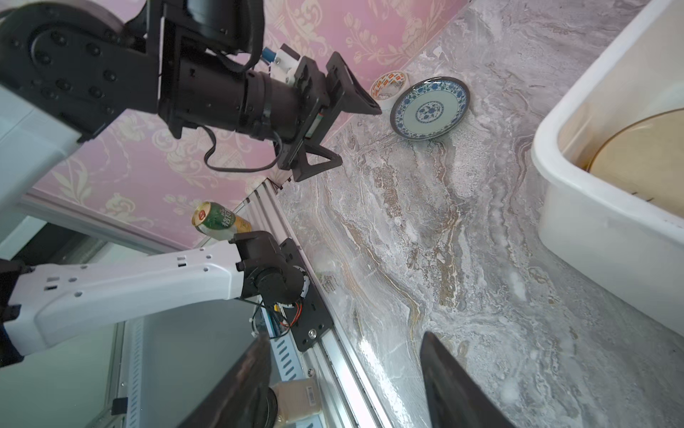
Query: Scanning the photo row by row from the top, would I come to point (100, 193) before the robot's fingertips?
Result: Yes.
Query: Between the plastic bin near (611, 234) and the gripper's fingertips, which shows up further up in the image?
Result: The plastic bin near (611, 234).
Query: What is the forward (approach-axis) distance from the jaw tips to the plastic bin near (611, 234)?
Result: 0.093 m.
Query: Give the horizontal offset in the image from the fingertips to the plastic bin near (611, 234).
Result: Right: 0.207 m.
